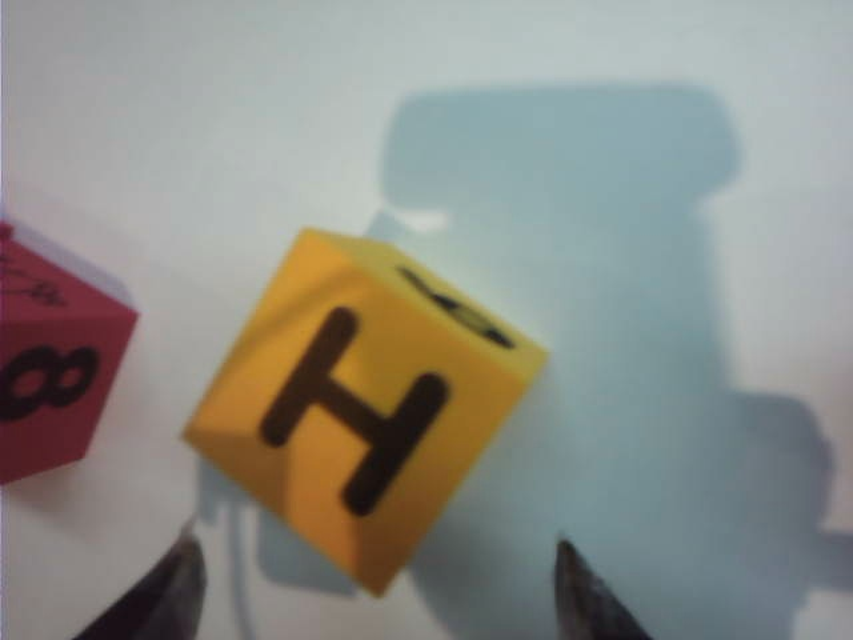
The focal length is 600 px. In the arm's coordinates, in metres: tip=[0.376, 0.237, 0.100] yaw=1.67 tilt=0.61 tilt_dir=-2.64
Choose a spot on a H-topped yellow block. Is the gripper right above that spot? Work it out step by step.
H-topped yellow block: pixel (367, 432)
Where the gripper would land: (389, 541)
Error right in the picture ≈ -0.004 m
Error up in the picture ≈ 0.019 m
Picture right, in the arm's axes = (cos(yaw), sin(yaw)) = (cos(1.67), sin(1.67)) = (-0.099, 0.995)
Picture up, in the arm's axes = (-sin(yaw), cos(yaw)) = (-0.995, -0.099)
Move = error right × picture right + error up × picture up = -0.004 × (-0.099, 0.995) + 0.019 × (-0.995, -0.099) = (-0.019, -0.006) m
Goal = tip + move = (0.376, 0.237) + (-0.019, -0.006) = (0.357, 0.231) m
Length of the move = √((-0.019)² + (-0.006)²) = 0.01992 m
Lined up (within 0.02 m)? 0.01992 < 0.02, so yes
